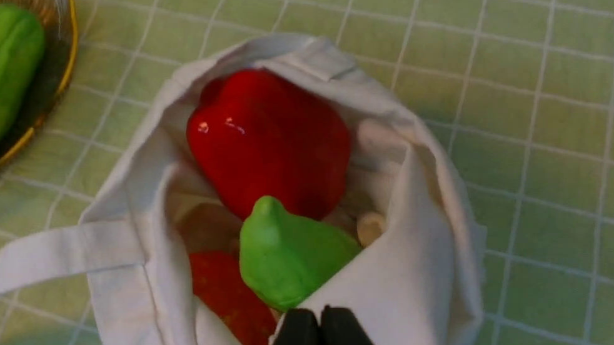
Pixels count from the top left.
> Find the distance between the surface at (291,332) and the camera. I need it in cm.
Approximately 10.0 cm
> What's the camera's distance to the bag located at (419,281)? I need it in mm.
Approximately 207 mm
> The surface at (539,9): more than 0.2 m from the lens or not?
Yes
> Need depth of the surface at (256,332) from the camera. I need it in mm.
Approximately 265 mm
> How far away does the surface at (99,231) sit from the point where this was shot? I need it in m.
Approximately 0.274 m
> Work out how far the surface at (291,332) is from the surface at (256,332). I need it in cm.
Approximately 17.3 cm
